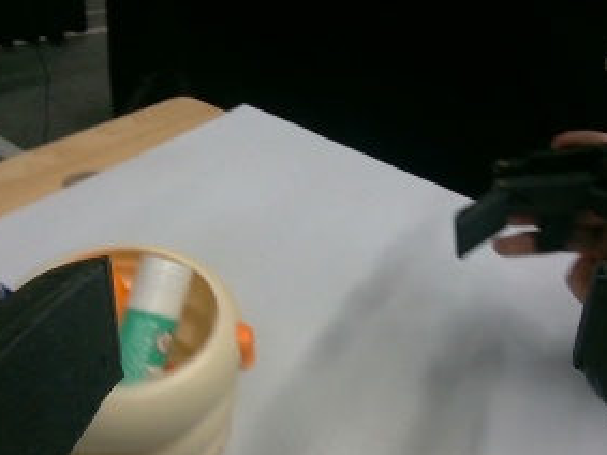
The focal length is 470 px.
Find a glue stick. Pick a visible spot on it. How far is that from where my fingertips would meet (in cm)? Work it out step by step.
Where the fingertips would meet: pixel (342, 289), depth ≈ 11.4 cm
Glue stick: pixel (161, 282), depth ≈ 21.2 cm
Forward = object depth − fingertip depth = 21.2 − 11.4 = 9.8 cm
Right of the fingertips ≈ -7.3 cm
Down from the fingertips ≈ 0.3 cm
Distance = √(forward² + right² + down²) = √(9.8² + (-7.3)² + 0.3²) = 12.2 cm
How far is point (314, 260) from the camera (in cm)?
40.2
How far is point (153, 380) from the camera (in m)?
0.171
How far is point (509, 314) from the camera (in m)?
0.400
